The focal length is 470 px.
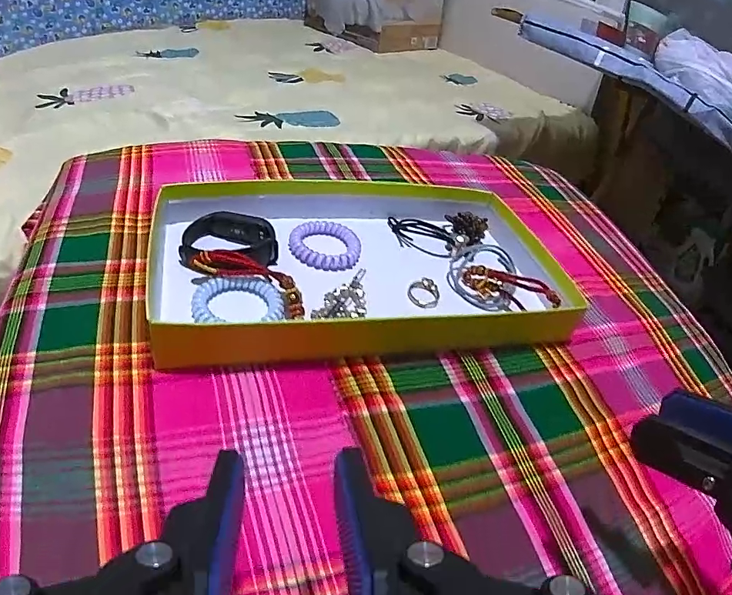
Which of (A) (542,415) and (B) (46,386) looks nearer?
(B) (46,386)

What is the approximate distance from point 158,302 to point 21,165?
465mm

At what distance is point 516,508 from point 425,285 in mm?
164

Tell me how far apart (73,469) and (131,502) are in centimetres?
3.3

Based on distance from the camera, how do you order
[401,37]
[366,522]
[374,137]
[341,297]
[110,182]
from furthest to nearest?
[401,37] > [374,137] > [110,182] > [341,297] > [366,522]

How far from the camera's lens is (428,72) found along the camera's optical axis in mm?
1267

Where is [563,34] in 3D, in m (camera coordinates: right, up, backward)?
(0.329, 0.417, -0.623)

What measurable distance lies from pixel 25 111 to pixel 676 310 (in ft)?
3.346

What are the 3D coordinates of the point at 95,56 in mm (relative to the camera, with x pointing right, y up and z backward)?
(-660, 646, -960)

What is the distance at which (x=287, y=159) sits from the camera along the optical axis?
17.53 inches

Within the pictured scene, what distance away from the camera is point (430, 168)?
495 mm

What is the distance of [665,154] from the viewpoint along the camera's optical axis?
1.138 meters

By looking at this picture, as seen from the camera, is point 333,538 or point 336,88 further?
point 336,88

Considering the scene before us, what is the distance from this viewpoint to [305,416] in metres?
0.230

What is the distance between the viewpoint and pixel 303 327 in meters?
0.236

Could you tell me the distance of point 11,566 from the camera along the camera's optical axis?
0.130 meters

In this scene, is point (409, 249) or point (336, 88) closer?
point (409, 249)

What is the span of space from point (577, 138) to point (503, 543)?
118.6 cm

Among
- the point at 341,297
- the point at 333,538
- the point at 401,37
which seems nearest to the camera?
the point at 333,538

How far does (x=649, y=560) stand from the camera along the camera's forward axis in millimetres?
200

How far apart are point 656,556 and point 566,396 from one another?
0.390ft

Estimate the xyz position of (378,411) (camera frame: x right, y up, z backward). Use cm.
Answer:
(0.7, -5.9, -24.3)

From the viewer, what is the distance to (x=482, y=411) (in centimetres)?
25.9
